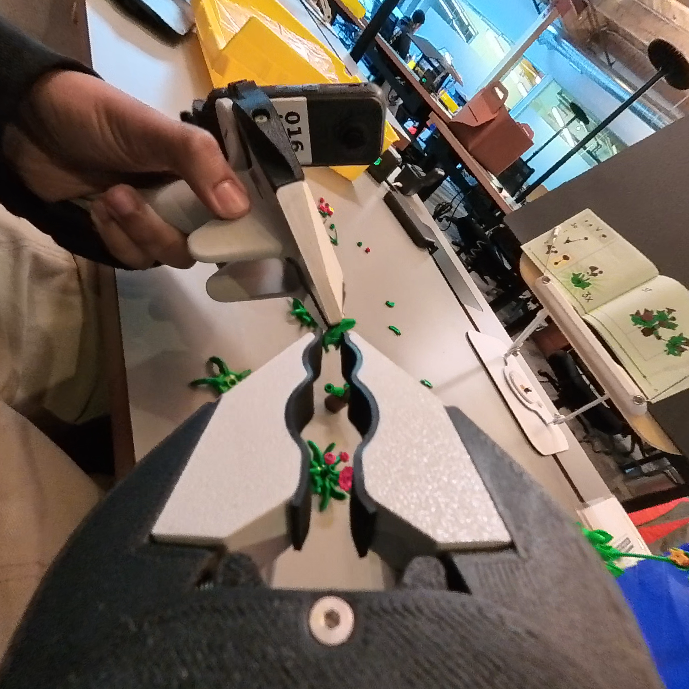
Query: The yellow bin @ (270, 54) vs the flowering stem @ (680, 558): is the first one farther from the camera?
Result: yes
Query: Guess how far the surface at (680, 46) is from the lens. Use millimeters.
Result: About 4741 millimeters from the camera.
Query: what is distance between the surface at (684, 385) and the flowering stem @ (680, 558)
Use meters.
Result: That's roughly 0.270 meters.
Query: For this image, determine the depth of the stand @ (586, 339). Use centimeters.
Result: The depth is 48.6 centimeters.
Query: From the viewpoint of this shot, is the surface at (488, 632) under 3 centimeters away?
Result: no
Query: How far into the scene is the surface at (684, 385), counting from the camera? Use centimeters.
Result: 44.3 centimeters from the camera.
